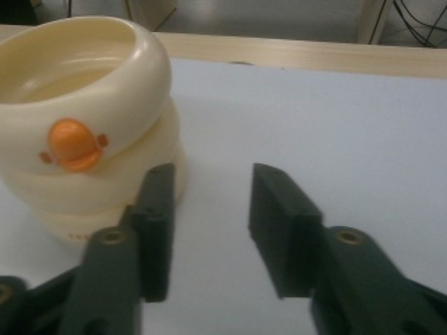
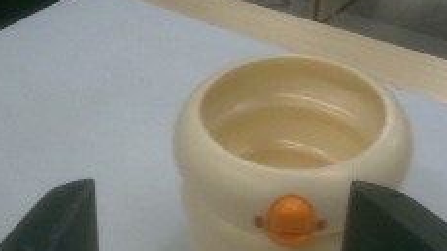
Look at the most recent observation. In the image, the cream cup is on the right.
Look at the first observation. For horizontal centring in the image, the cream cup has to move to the right.
